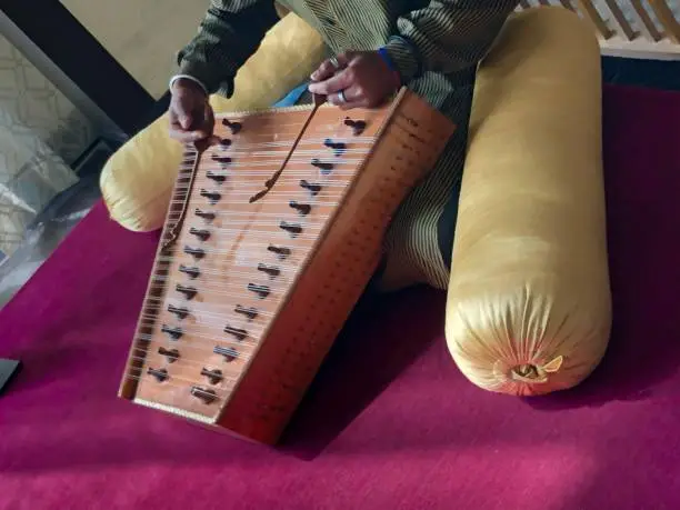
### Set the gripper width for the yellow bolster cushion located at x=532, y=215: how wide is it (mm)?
Around 209 millimetres, I'd say.

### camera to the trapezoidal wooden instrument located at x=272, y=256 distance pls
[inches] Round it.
I'd say 77 inches.

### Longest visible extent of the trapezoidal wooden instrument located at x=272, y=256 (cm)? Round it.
It measures roughly 64 centimetres.

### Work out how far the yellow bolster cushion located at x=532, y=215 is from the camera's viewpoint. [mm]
Roughly 1733 millimetres.

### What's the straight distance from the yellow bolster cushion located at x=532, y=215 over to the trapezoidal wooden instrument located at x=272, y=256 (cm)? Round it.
Just about 45 centimetres.

